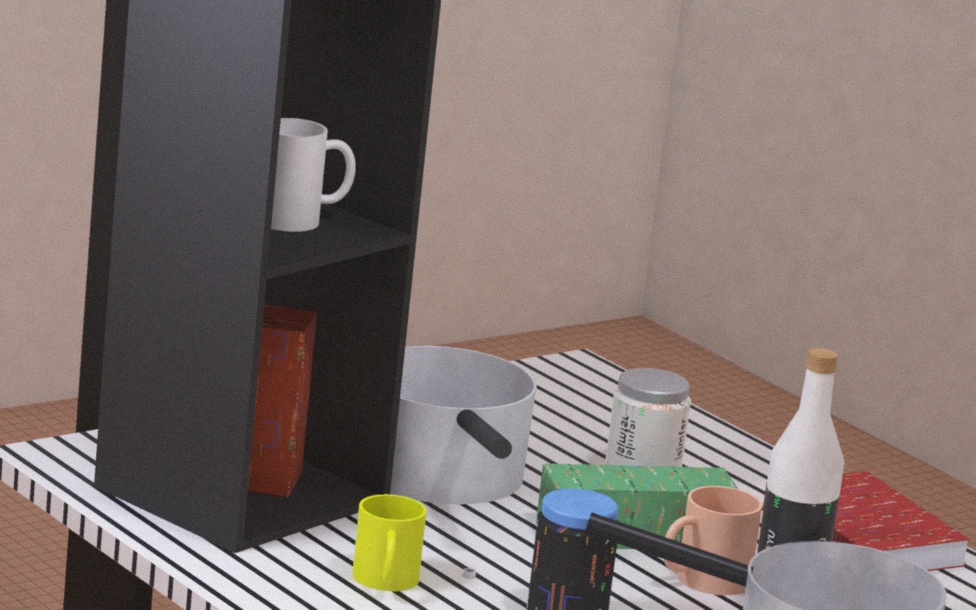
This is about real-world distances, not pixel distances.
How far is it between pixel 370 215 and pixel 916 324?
314.4 centimetres

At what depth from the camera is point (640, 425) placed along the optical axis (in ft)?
12.562

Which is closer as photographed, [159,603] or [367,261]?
[367,261]

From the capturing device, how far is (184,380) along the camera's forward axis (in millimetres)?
3589

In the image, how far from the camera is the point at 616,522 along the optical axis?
11.178 ft

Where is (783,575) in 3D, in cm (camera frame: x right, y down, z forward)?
(30.3, 27.7, 347.7)

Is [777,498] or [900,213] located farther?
[900,213]

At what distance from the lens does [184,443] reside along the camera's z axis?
3.607 meters

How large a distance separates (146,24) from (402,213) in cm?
35.0

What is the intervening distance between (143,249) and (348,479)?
14.92 inches

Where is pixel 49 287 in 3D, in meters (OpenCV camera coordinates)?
(-0.830, -0.033, 6.425)

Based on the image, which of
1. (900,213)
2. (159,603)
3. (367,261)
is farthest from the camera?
(900,213)

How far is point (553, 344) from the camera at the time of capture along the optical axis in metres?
7.129

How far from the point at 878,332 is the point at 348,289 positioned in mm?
3177

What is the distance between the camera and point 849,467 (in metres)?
6.626

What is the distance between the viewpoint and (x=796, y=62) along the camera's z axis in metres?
6.871

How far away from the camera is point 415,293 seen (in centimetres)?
696.8

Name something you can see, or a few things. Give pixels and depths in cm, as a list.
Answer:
- mug (389, 542): 348.9 cm
